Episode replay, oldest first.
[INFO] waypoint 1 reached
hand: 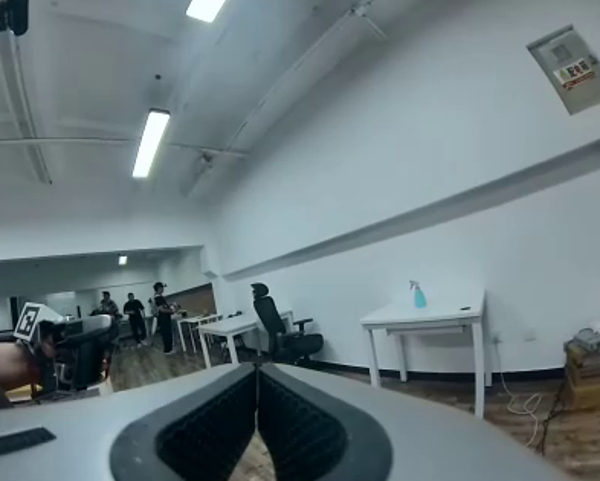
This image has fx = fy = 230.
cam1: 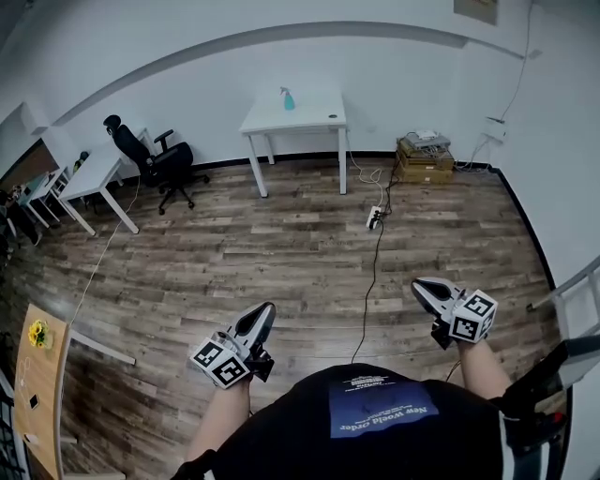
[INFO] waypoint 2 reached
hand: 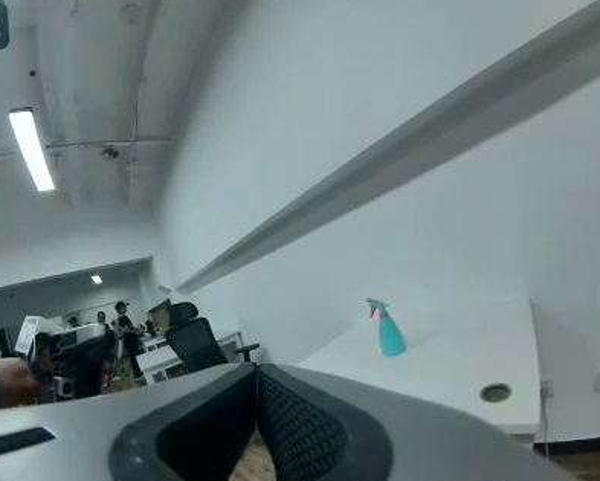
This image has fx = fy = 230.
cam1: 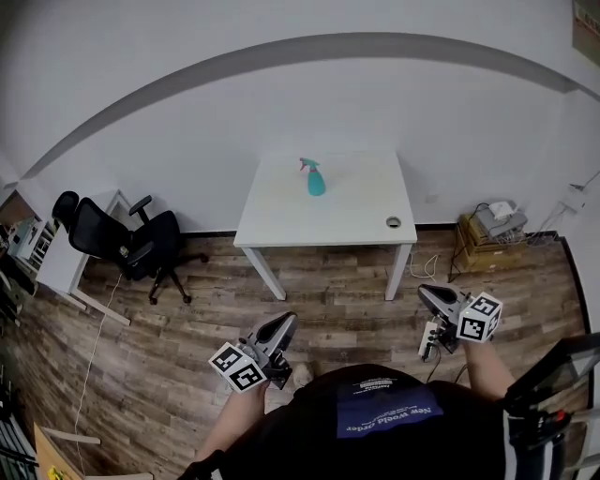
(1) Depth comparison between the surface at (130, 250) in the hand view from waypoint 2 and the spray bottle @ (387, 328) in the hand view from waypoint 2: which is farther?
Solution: The surface at (130, 250) in the hand view from waypoint 2
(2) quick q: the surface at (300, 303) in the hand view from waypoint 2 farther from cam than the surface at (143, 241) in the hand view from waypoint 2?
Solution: Nope
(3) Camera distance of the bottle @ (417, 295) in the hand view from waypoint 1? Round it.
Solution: Around 1.6 m
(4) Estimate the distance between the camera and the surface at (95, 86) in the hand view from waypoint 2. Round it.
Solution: Around 1.4 m
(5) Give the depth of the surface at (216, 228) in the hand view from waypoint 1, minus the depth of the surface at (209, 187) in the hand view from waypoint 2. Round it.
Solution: 2.3 m
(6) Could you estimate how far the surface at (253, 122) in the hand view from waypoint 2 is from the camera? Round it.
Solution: Around 1.3 m
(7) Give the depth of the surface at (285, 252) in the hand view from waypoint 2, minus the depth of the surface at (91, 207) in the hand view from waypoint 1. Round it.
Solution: -1.3 m
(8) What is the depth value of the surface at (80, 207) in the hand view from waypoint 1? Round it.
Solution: Around 2.7 m
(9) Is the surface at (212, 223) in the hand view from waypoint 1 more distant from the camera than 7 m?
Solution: Nope
